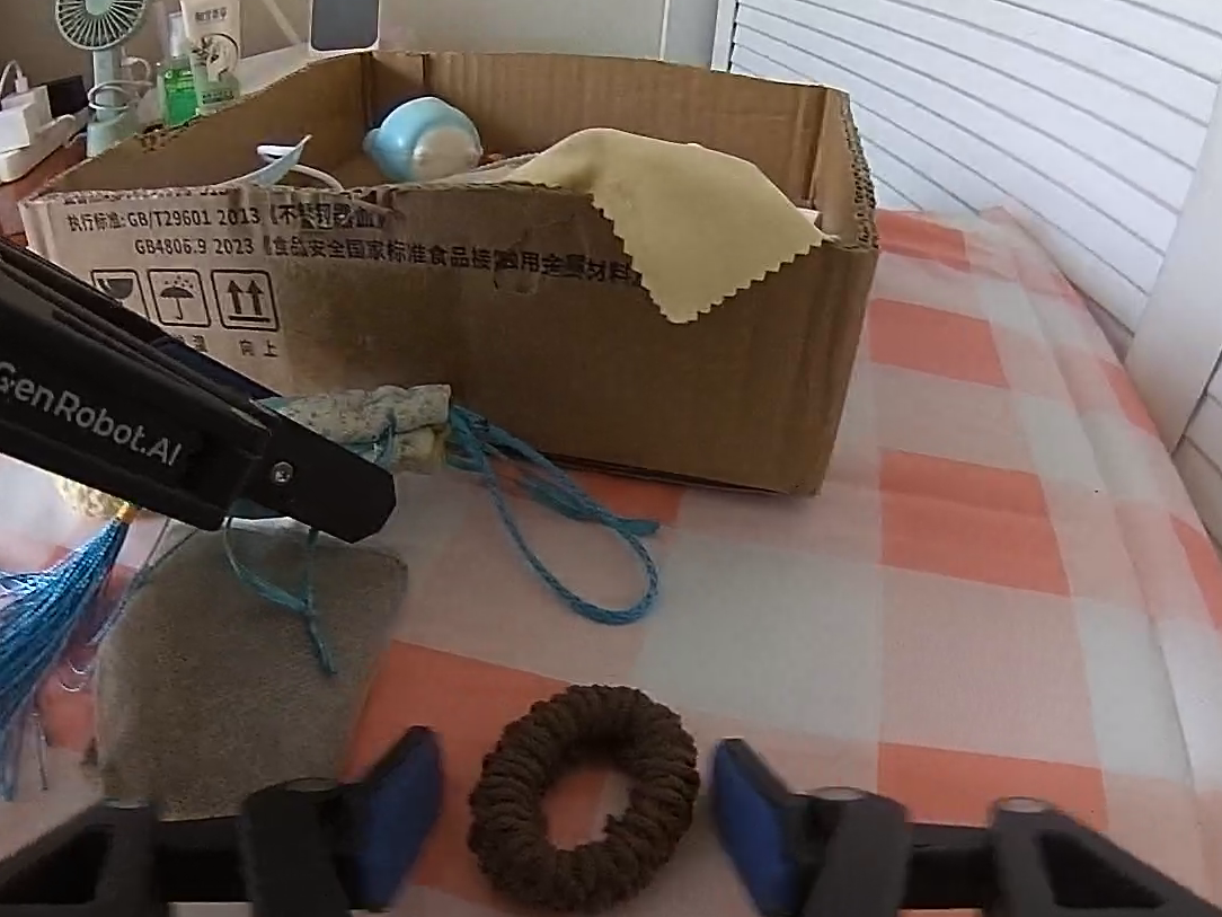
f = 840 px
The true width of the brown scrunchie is 39 millimetres.
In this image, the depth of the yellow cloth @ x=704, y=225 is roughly 165 millimetres.
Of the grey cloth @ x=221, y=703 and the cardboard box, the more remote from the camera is the cardboard box.
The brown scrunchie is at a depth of 161 millimetres.
